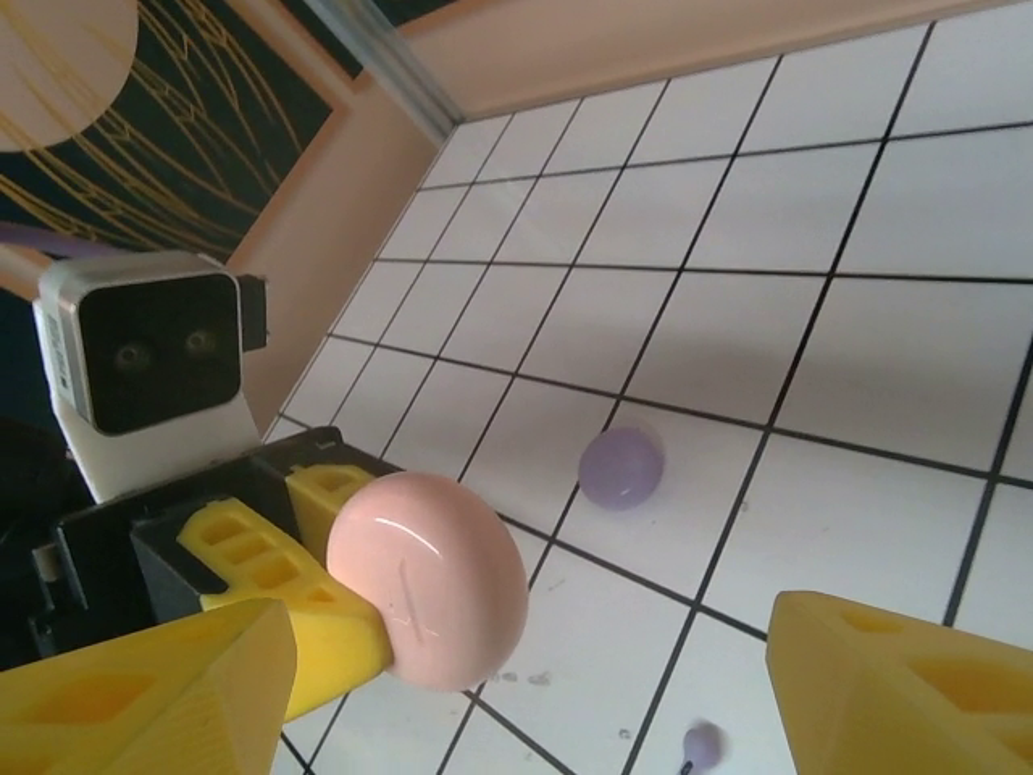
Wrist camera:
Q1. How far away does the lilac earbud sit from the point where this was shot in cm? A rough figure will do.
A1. ~28 cm

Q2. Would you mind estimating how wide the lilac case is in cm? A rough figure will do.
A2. ~5 cm

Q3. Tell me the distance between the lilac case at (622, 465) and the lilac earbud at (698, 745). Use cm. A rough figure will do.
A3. ~14 cm

